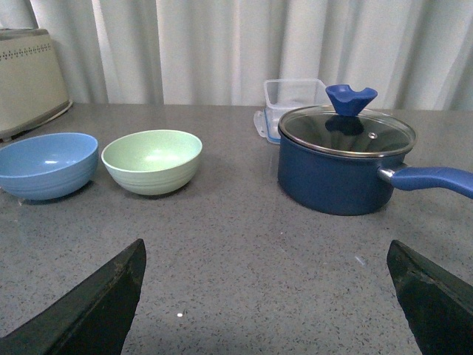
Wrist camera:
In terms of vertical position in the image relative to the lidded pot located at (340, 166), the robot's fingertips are further down.
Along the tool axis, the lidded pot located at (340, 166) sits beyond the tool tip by 215 millimeters.
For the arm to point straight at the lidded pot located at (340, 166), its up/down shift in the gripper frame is 80 millimeters down.
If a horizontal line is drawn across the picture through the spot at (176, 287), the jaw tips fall above it.
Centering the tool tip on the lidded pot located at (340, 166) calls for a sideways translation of 106 millimeters to the right.
